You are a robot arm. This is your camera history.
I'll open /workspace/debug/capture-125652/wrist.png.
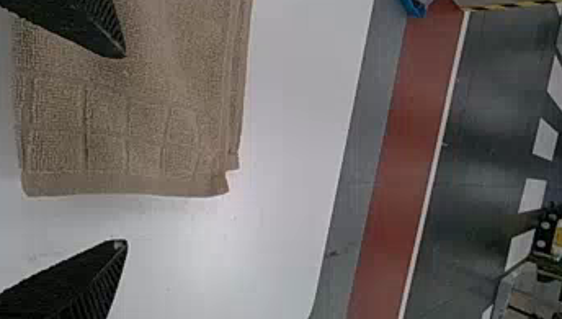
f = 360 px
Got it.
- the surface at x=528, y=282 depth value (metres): 7.2
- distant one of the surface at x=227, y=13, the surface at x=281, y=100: surface at x=281, y=100
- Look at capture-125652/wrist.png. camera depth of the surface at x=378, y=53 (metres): 2.0
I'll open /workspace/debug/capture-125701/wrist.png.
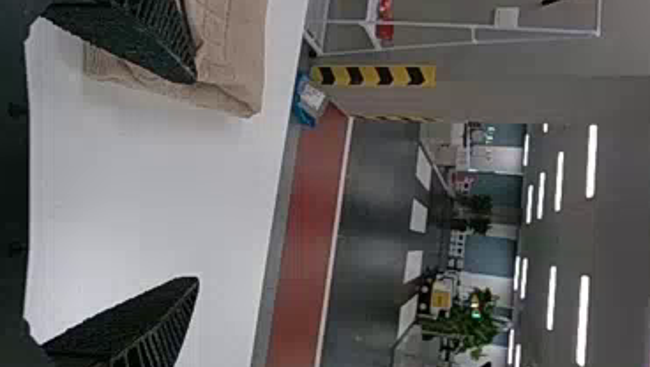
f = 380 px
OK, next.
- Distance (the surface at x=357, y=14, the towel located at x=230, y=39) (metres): 2.2
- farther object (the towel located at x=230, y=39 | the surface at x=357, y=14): surface at x=357, y=14
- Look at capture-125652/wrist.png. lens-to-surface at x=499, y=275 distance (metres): 5.6
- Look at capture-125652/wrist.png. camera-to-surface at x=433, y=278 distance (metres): 3.4
